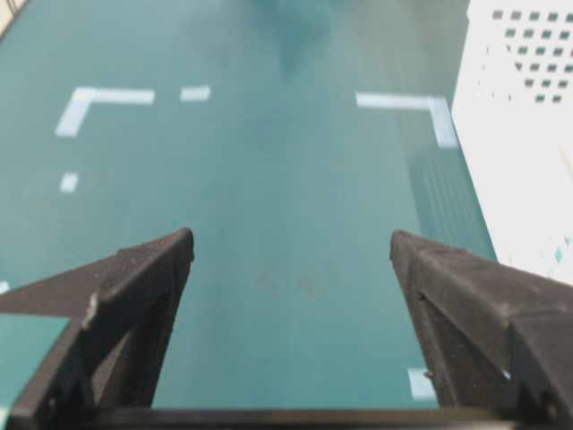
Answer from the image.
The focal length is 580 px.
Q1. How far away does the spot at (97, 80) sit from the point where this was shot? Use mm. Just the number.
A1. 566

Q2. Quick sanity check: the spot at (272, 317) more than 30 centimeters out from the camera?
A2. yep

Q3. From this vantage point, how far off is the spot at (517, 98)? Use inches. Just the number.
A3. 14.9

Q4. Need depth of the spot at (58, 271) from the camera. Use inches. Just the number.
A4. 16.1

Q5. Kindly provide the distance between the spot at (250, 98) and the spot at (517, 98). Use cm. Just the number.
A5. 25.7

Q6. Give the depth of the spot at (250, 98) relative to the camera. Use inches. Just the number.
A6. 21.8

